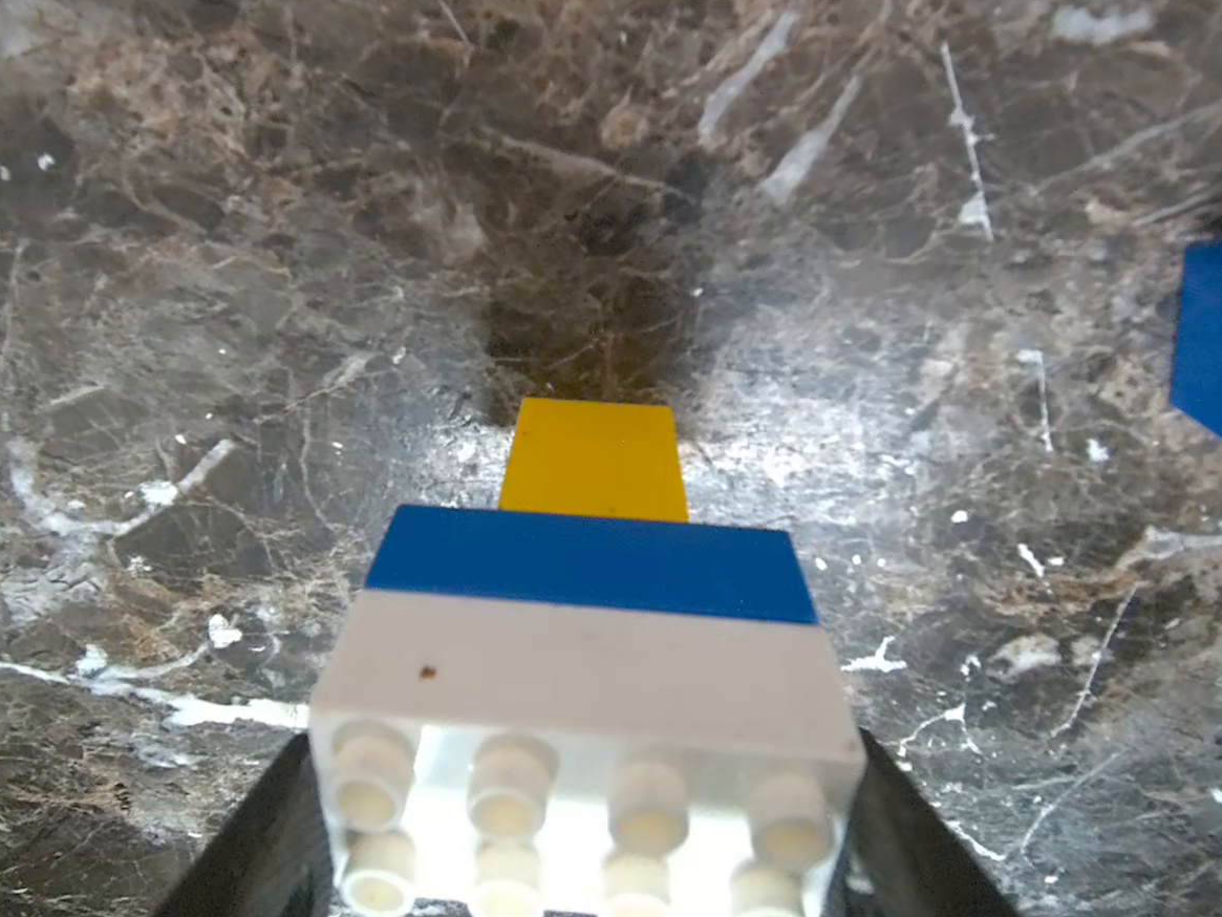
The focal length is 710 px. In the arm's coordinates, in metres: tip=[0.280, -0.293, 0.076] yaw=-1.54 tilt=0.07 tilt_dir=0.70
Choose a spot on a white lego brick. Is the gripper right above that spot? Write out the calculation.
White lego brick: pixel (578, 717)
Spot straight below the gripper: (575, 774)
Offset right in the picture ≈ 0.001 m
Offset up in the picture ≈ 0.018 m
Picture right, in the arm's axes = (cos(yaw), sin(yaw)) = (cos(-1.54), sin(-1.54)) = (0.031, -1.000)
Picture up, in the arm's axes = (-sin(yaw), cos(yaw)) = (1.000, 0.031)
Move = offset right * picture right + offset up * picture up = 0.001 * (0.031, -1.000) + 0.018 * (1.000, 0.031) = (0.018, 0.000) m
Goal = tip + move = (0.280, -0.293) + (0.018, 0.000) = (0.298, -0.293) m
Distance to move = sqrt(0.018^2 + 0.000^2) = 0.018 m
Lined up (within 0.02 m)? 0.018 < 0.02, so yes
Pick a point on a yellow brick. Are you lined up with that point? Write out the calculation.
Yellow brick: pixel (593, 463)
Spot straight below the gripper: (575, 774)
Offset right in the picture ≈ 0.001 m
Offset up in the picture ≈ 0.018 m
Picture right, in the arm's axes = (cos(yaw), sin(yaw)) = (cos(-1.54), sin(-1.54)) = (0.031, -1.000)
Picture up, in the arm's axes = (-sin(yaw), cos(yaw)) = (1.000, 0.031)
Move = offset right * picture right + offset up * picture up = 0.001 * (0.031, -1.000) + 0.018 * (1.000, 0.031) = (0.018, 0.000) m
Goal = tip + move = (0.280, -0.293) + (0.018, 0.000) = (0.298, -0.293) m
Distance to move = sqrt(0.018^2 + 0.000^2) = 0.018 m
Lined up (within 0.02 m)? 0.018 < 0.02, so yes
